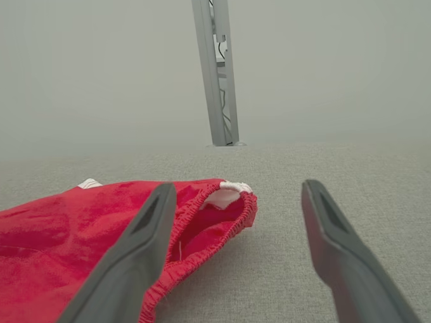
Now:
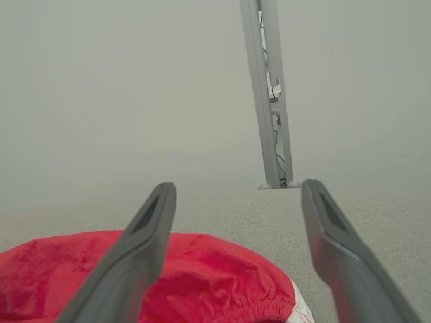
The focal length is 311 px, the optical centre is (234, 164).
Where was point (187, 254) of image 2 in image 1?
[112, 204]
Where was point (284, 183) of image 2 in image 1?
[230, 142]
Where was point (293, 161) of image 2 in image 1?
[238, 120]
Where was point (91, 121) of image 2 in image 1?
[20, 73]
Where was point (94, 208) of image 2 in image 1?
[23, 166]
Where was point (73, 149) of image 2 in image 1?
[0, 104]
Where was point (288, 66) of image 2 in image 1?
[235, 22]
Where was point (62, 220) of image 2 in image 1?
out of view
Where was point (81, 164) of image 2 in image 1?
[11, 121]
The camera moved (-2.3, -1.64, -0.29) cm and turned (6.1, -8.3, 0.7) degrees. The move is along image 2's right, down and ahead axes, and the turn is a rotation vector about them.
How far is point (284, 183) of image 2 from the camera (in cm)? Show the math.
Match in image 1: (230, 142)
Lens distortion: small
Corrected for the turn = (230, 142) rotated by (-6.1, 8.3, -0.7) degrees = (275, 175)
Shift in x = 275 - 284 = -9 px, too small to triangulate
Depth ~ 81.0 cm
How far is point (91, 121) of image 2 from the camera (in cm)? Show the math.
Match in image 1: (20, 73)
Lens distortion: small
Corrected for the turn = (20, 73) rotated by (-6.1, 8.3, -0.7) degrees = (84, 116)
Shift in x = 84 - 91 = -7 px, too small to triangulate
Depth ~ 84.5 cm
